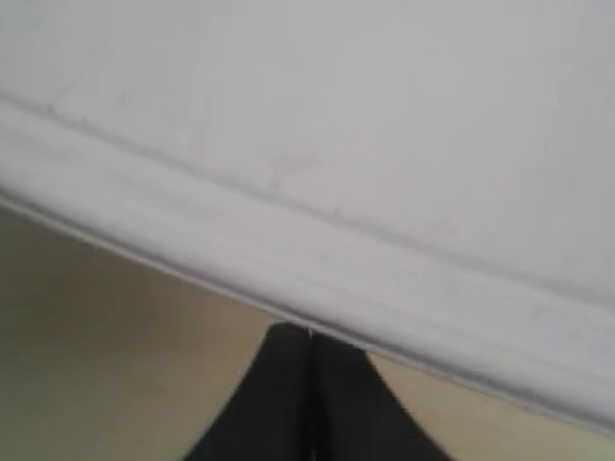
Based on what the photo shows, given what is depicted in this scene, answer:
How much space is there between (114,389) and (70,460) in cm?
2.0

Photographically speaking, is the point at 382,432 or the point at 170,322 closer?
the point at 382,432

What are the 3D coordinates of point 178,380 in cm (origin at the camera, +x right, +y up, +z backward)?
(-3.1, -3.6, -18.0)

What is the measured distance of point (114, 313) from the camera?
188 mm

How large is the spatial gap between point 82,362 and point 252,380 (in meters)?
0.10

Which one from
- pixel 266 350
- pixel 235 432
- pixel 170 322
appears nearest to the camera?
pixel 235 432

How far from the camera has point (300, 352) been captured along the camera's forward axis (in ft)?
0.34

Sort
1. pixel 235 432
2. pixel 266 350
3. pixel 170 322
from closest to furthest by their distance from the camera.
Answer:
pixel 235 432 → pixel 266 350 → pixel 170 322

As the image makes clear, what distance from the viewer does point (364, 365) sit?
10.1 cm

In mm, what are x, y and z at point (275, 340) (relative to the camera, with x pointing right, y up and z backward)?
(-5, -16, -109)

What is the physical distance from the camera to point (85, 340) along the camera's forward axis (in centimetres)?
18.9

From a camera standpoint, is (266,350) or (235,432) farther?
(266,350)

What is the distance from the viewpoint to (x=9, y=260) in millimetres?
198

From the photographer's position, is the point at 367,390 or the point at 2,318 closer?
the point at 367,390

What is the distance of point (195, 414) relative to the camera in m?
0.18

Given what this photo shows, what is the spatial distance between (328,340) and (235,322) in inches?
2.88

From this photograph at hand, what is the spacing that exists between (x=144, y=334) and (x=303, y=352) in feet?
0.29

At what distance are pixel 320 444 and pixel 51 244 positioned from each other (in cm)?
12.3

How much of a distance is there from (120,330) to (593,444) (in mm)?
112

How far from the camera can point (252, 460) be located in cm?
7.9

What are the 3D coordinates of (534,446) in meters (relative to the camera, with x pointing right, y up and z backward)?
(0.048, -0.046, -0.160)

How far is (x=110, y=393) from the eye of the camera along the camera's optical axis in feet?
0.60

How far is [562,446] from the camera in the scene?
159 mm
